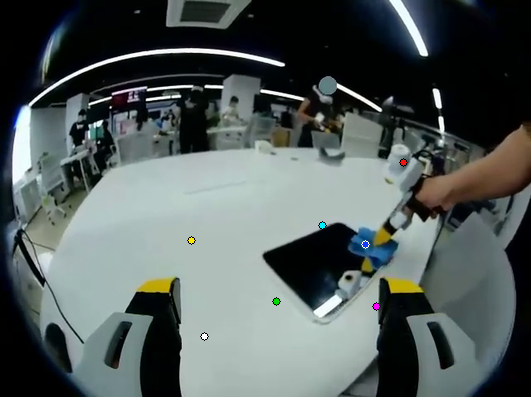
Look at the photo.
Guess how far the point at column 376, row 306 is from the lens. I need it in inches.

8.0 inches

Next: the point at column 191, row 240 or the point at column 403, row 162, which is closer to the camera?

the point at column 403, row 162

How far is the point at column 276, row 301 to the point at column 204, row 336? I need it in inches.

4.4 inches

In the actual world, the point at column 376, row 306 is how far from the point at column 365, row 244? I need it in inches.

5.4 inches

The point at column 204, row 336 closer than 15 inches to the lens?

yes

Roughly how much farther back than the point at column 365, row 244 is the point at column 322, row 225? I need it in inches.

3.7 inches

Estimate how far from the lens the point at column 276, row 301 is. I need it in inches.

8.6 inches

